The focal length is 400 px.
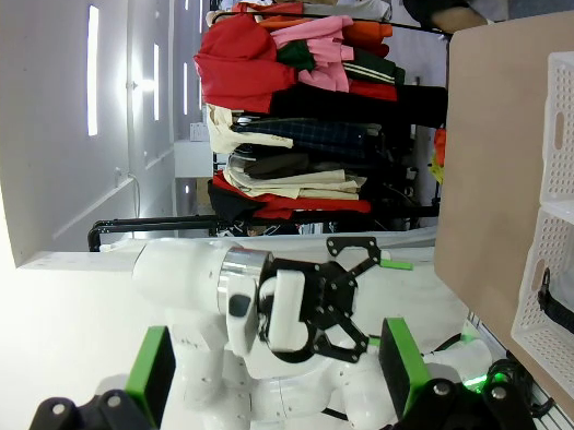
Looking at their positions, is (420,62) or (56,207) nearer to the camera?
(56,207)

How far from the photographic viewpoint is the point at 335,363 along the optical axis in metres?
0.878

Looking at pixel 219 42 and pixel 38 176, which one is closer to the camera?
pixel 219 42

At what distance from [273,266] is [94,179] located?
291.4 cm

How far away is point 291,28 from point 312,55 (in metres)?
0.149

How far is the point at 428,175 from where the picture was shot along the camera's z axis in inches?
110.04

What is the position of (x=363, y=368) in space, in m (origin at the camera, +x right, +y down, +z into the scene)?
(0.175, 0.345, 0.842)

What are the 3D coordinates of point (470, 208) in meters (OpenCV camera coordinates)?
(0.394, -0.013, 0.792)

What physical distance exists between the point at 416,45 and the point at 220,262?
2.873 metres

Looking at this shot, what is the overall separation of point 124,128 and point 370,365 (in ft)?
11.291

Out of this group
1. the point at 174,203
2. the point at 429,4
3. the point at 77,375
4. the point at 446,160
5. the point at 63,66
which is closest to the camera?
the point at 446,160

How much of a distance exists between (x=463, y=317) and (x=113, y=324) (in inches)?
75.86

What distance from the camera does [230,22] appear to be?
5.378 ft

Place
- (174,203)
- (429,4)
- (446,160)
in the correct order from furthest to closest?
1. (174,203)
2. (429,4)
3. (446,160)

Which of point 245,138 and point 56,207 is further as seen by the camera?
point 56,207

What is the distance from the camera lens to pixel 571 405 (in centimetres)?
44.6

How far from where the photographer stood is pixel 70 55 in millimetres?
2313

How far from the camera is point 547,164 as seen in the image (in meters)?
0.461

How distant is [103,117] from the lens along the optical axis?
302.7 centimetres

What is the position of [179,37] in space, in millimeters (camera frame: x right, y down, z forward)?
(-1624, -2733, 5539)

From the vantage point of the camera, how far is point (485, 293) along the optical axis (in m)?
0.731

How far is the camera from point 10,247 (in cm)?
171.1

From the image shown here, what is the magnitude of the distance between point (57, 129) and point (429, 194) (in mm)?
2607
